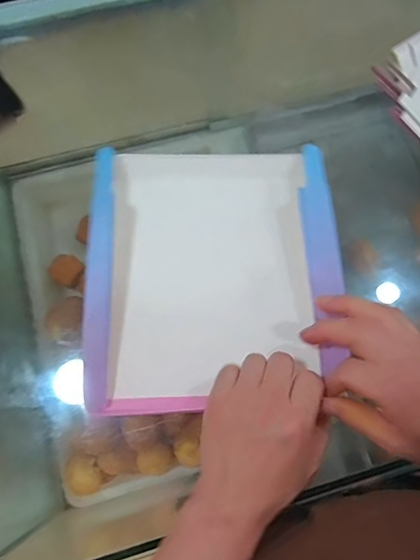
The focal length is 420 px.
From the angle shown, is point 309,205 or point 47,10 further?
point 47,10

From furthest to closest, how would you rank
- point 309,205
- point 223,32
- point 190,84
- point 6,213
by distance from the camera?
point 190,84 > point 223,32 > point 6,213 > point 309,205

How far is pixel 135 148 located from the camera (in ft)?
2.862

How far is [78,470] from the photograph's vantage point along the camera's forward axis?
61.1 centimetres

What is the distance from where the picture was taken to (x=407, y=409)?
0.300 m

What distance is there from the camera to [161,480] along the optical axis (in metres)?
0.626

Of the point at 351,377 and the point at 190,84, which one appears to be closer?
the point at 351,377

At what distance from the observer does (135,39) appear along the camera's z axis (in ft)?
5.110

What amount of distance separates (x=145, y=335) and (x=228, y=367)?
0.366ft

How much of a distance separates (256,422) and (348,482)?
15.6 centimetres

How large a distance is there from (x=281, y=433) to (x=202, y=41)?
148.9 centimetres

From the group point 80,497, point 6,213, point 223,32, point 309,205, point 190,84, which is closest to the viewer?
point 309,205

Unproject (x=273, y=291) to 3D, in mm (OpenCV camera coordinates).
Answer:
(65, 11, 426)

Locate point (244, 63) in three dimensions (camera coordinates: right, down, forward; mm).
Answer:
(115, -727, 1426)

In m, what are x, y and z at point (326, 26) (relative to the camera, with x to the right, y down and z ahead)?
(0.329, -0.716, 1.193)

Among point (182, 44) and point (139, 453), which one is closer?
point (139, 453)

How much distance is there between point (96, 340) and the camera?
41.2 centimetres

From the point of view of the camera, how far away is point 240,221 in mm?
455

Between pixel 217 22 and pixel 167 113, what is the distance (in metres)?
0.376

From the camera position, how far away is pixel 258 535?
12.21 inches

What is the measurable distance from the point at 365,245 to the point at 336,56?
0.741 meters

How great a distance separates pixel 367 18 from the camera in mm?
1116

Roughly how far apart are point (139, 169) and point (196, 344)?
20.0cm
